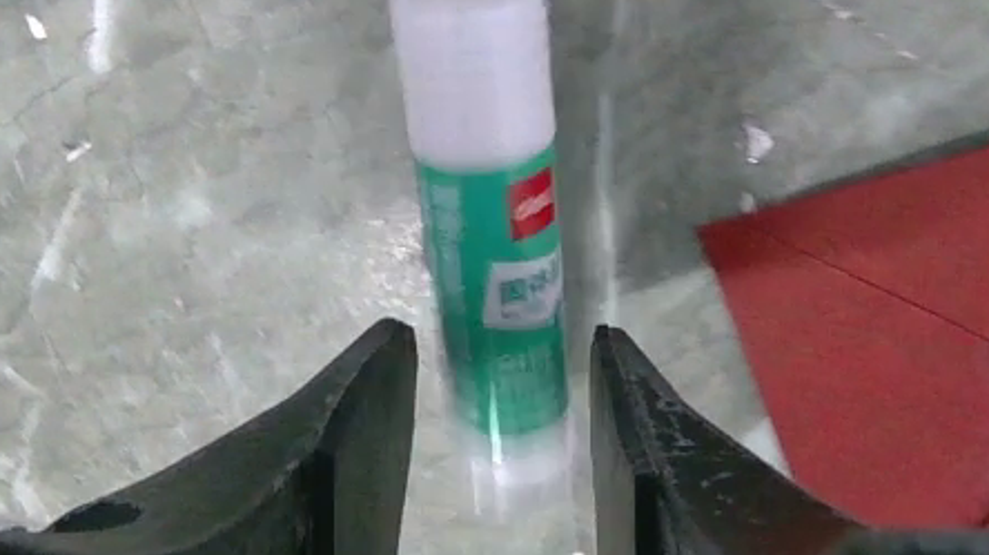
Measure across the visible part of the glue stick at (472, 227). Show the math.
Real size: about 1.8 cm
Edge pixels: (423, 232), (559, 219)
Size in the image = sqrt((559 - 423)^2 + (232 - 219)^2) = 137 px
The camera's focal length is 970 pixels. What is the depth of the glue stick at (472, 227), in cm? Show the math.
Depth = focal length * real size / size in the image = 970 * 1.8 / 137 = 12.7 cm
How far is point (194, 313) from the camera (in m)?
0.171
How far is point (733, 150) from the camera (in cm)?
14.6
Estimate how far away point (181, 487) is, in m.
0.084
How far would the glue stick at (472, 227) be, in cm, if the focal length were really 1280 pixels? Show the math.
Depth = focal length * real size / size in the image = 1280 * 1.8 / 137 = 16.8 cm
